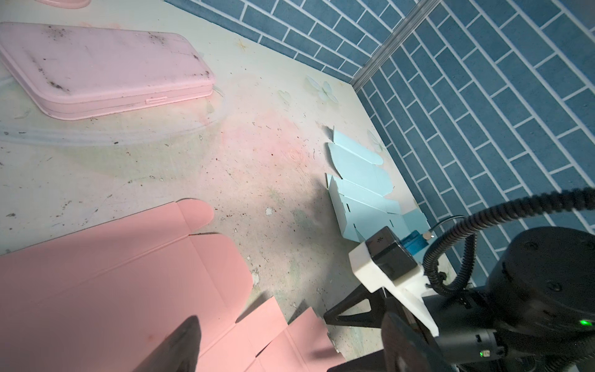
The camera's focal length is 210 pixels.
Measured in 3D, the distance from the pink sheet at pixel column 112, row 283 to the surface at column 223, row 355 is 11.8 centimetres.
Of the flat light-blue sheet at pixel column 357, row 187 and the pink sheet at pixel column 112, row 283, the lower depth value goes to the pink sheet.
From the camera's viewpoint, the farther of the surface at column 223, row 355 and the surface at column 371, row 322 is the surface at column 371, row 322.
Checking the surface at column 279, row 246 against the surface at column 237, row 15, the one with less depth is the surface at column 279, row 246.
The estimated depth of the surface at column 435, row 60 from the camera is 63.1 centimetres.
